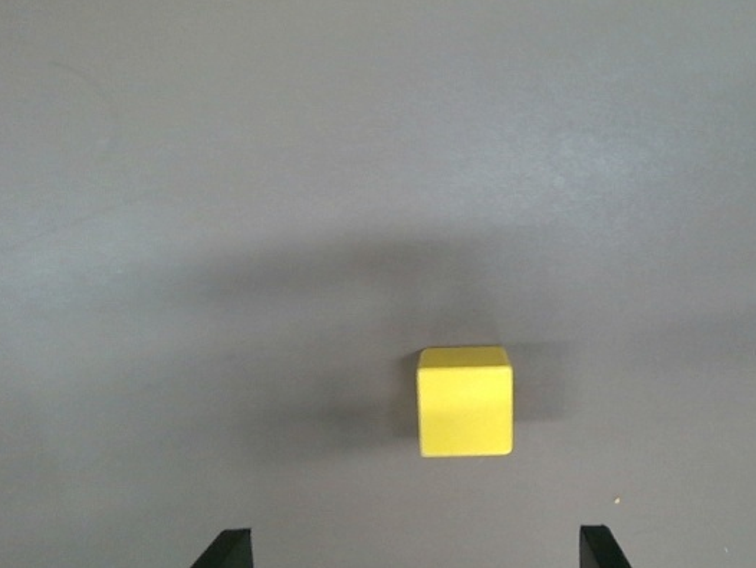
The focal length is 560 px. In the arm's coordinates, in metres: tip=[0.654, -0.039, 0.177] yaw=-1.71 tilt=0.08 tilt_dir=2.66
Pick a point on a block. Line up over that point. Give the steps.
Block: at (464, 400)
Where the gripper would land: (436, 401)
Error right in the image ~ 0.015 m
Error up in the image ~ 0.001 m
Image right, in the arm's axes = (cos(yaw), sin(yaw)) = (cos(-1.71), sin(-1.71)) = (-0.139, -0.990)
Image up, in the arm's axes = (-sin(yaw), cos(yaw)) = (0.990, -0.139)
Move = error right * image right + error up * image up = 0.015 * (-0.139, -0.990) + 0.001 * (0.990, -0.139) = (-0.001, -0.015) m
Goal = tip + move = (0.654, -0.039) + (-0.001, -0.015) = (0.653, -0.054) m
Distance to move = sqrt((-0.001)**2 + (-0.015)**2) = 0.015 m
Lined up to begin with (within 0.02 m)? 0.015 < 0.02, so yes
